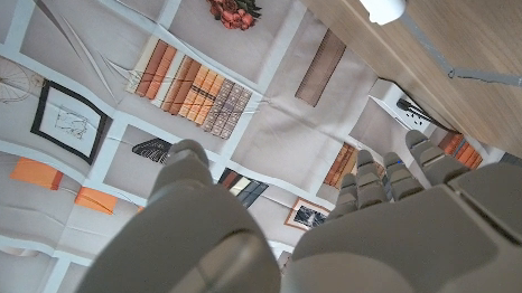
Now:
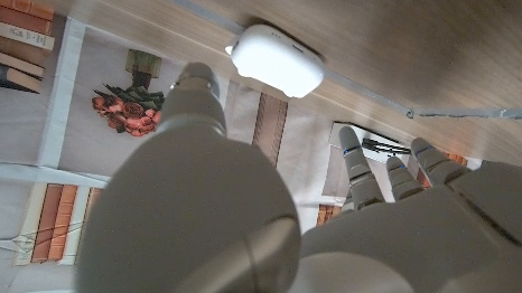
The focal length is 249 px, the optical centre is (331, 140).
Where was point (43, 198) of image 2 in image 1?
[153, 49]
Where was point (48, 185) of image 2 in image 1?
[159, 40]
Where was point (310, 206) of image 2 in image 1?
[337, 140]
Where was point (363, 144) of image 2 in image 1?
[397, 104]
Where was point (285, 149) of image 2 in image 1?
[332, 84]
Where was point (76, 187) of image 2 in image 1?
[176, 50]
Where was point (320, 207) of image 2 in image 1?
[344, 144]
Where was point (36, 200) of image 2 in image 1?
[149, 48]
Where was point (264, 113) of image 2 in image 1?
[325, 47]
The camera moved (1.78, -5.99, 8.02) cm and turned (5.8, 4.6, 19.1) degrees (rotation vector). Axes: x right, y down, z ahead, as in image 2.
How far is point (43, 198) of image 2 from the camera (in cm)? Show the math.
In image 1: (153, 49)
Lens distortion: small, but non-square pixels can throw off triangulation
Estimated depth ≈ 33.0 cm
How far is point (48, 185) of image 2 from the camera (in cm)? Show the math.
In image 1: (159, 40)
Lens distortion: small, but non-square pixels can throw off triangulation
Estimated depth ≈ 33.2 cm
